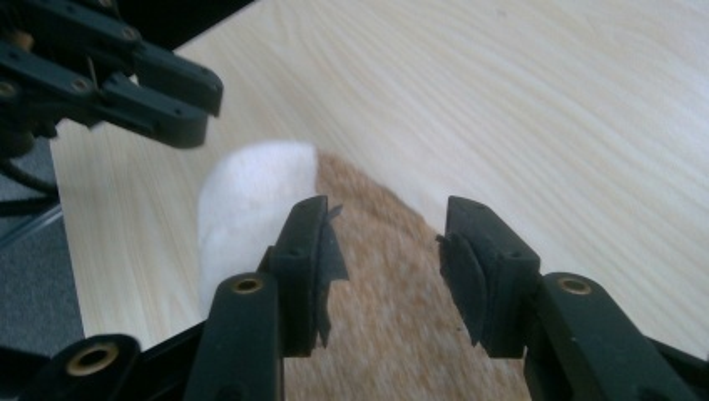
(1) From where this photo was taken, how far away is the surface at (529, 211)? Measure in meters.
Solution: 0.219
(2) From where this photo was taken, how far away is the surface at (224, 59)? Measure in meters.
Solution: 0.341
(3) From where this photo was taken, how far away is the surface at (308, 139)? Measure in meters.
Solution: 0.279
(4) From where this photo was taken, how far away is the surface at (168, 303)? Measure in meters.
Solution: 0.246
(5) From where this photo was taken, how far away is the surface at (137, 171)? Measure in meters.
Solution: 0.304
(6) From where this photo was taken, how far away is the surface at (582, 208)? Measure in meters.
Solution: 0.213
